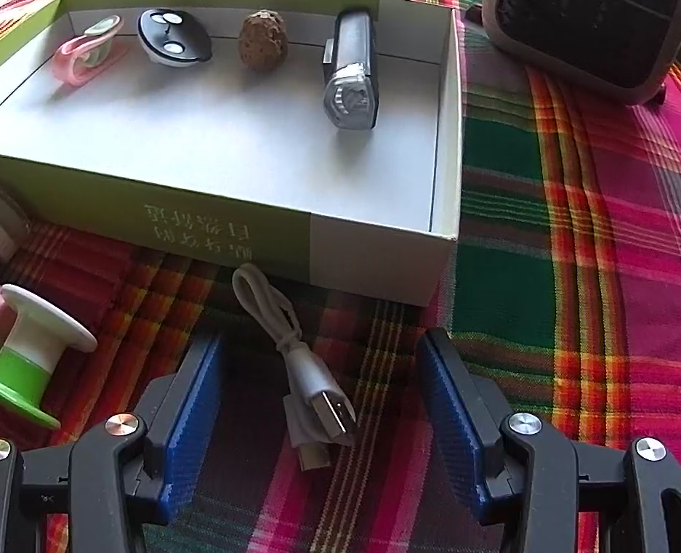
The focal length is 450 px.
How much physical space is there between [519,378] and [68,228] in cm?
16.4

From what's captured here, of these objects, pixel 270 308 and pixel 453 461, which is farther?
pixel 270 308

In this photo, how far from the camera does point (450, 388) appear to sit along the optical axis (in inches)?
3.69

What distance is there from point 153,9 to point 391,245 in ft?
0.67

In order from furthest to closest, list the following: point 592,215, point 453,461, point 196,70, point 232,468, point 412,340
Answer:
point 196,70 → point 592,215 → point 412,340 → point 232,468 → point 453,461

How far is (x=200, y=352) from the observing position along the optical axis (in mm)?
103

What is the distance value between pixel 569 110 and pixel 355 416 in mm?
187

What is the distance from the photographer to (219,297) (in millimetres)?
136

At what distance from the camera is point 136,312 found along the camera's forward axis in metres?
0.13

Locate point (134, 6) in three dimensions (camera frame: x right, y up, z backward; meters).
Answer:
(-0.118, 0.153, -0.203)

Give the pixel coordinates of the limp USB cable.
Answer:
[296, 360]

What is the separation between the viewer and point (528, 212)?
0.526 ft

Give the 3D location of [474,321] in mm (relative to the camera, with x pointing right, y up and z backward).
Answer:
(42, -15, -135)

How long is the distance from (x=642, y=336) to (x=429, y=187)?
0.10 metres

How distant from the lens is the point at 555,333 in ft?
0.44

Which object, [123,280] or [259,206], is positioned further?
[123,280]

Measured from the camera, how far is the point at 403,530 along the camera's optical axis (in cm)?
10.3

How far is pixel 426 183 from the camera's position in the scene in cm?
16.3
